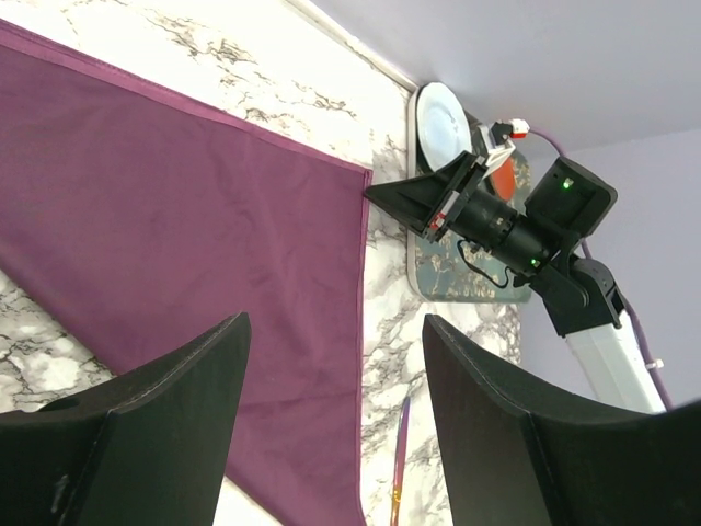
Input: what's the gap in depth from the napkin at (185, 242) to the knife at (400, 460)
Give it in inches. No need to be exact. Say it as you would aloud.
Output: eight inches
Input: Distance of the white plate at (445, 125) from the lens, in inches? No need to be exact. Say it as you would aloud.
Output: twenty-five inches
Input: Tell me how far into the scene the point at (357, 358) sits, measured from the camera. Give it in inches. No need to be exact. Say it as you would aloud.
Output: nineteen inches
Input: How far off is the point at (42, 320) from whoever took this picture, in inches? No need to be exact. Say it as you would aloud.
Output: eleven inches
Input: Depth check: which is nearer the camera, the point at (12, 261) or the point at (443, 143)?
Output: the point at (12, 261)
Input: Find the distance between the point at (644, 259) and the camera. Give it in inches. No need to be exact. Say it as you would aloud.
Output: thirty-one inches
